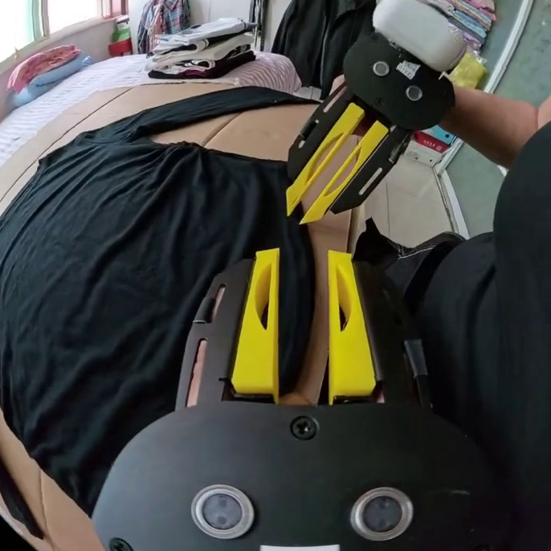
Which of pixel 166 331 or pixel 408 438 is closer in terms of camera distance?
pixel 408 438

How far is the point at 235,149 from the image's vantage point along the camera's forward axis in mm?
333

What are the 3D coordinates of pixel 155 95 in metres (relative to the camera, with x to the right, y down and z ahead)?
(-0.356, -0.491, 0.461)

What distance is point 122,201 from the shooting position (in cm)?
26.7

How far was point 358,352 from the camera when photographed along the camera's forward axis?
7.2cm

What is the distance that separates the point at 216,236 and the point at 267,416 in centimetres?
22.5

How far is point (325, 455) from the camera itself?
0.143 feet

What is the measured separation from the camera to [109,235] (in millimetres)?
241

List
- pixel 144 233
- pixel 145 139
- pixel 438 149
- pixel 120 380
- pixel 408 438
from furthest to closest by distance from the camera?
pixel 438 149 → pixel 145 139 → pixel 144 233 → pixel 120 380 → pixel 408 438

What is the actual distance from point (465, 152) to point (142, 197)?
2.006 metres

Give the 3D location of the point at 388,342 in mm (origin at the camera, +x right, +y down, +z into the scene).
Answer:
(40, 25, 72)

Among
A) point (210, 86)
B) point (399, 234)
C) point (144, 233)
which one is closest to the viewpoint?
point (144, 233)

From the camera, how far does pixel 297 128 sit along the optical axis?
1.253ft

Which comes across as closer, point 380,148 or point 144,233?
point 380,148

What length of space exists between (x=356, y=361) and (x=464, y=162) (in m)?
1.979

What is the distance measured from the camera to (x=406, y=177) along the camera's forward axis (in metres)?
1.477

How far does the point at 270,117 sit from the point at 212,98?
7.09 inches

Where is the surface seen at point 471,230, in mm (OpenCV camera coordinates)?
(1293, -272, 1116)

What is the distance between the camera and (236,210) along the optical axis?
0.269 metres

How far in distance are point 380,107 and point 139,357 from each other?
0.954 feet

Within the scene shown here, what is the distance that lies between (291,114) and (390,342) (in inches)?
19.72

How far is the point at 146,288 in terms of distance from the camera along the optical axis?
0.219 metres

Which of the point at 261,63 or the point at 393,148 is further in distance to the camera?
the point at 261,63
